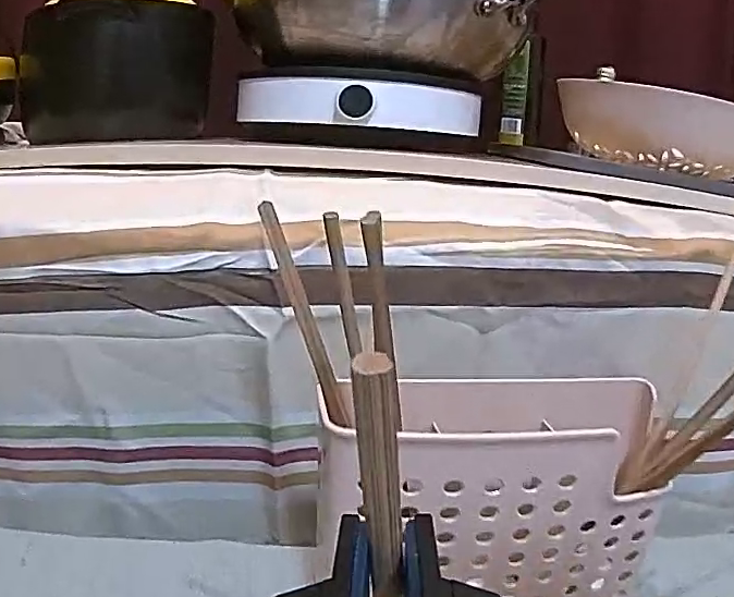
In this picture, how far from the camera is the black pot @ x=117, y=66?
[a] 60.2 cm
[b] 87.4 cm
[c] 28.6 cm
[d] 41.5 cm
a
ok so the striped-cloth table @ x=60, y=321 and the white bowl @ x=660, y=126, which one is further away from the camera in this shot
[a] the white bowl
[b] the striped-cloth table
a
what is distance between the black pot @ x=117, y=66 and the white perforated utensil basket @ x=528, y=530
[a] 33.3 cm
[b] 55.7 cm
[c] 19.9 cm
b
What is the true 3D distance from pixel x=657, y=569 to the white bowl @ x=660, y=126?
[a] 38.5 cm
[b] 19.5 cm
a
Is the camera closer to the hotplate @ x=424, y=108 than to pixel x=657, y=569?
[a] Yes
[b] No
b
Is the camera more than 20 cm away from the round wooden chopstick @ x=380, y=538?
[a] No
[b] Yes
a
